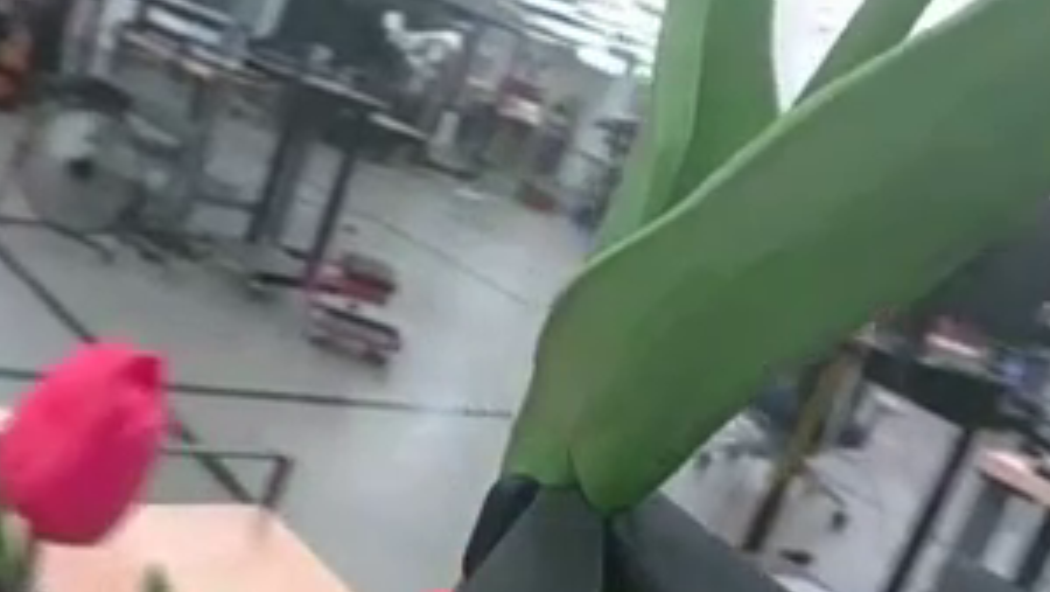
Consider the long leaf at <890, 176>. Is the red tulip at <82, 439> to its right or its left in the image? Format: JSON
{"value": "left"}
Looking from the red tulip at <82, 439> in the image, is the long leaf at <890, 176> up or down? Format: JSON
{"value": "up"}
Is the red tulip at <82, 439> closer to the camera or farther from it than the long leaf at <890, 176>? Format: JSON
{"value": "farther"}
Is the red tulip at <82, 439> too wide to fit in the gripper, which opens to 0.08 metres? Format: JSON
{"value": false}
